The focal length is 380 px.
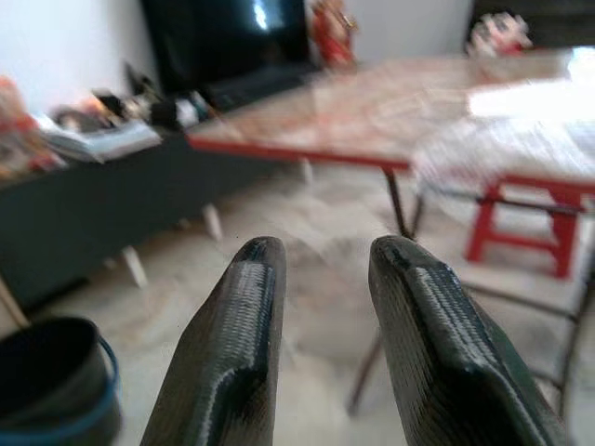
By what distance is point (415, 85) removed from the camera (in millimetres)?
803

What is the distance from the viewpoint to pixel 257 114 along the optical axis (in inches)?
28.46

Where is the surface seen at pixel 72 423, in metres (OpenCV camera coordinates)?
(-0.514, 0.455, 0.851)

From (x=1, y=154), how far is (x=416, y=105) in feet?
3.676

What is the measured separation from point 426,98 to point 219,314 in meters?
0.686

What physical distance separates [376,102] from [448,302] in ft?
2.224

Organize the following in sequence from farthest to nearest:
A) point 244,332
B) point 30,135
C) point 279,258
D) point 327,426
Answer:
point 30,135
point 327,426
point 279,258
point 244,332

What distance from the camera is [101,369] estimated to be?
35.35 inches

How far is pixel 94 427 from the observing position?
89.5 centimetres

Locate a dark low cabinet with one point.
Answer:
[102, 213]

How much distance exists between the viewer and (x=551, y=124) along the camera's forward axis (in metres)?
0.381

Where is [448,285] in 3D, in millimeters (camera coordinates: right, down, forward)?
(27, 12, 69)

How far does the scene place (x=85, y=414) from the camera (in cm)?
86.6

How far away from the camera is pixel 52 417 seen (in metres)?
0.825

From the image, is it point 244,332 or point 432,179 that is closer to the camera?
point 244,332

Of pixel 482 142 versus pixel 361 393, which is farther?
pixel 361 393

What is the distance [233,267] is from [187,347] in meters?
0.018

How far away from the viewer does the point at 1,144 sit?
1062mm
